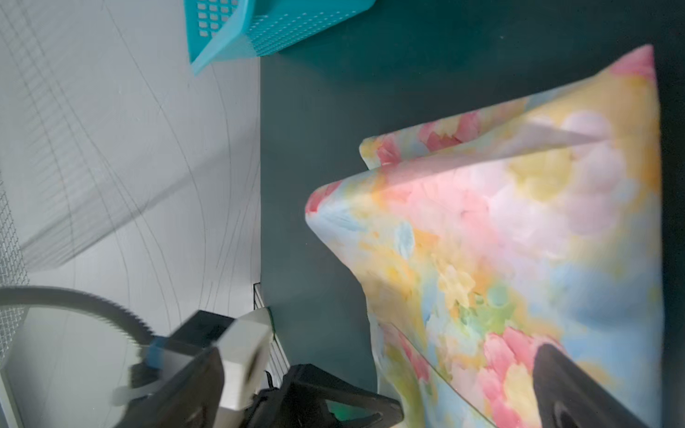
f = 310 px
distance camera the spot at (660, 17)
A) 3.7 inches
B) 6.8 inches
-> A)
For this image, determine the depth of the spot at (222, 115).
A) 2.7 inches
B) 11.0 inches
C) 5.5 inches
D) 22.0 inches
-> D)
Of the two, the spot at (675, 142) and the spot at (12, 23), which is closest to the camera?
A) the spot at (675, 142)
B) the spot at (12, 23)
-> A)
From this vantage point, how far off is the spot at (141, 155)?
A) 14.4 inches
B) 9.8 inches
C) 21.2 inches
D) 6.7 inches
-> C)
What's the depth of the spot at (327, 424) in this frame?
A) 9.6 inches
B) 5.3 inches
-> A)
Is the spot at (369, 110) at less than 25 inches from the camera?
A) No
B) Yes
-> B)
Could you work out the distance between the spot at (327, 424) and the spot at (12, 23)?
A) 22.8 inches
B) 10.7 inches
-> A)
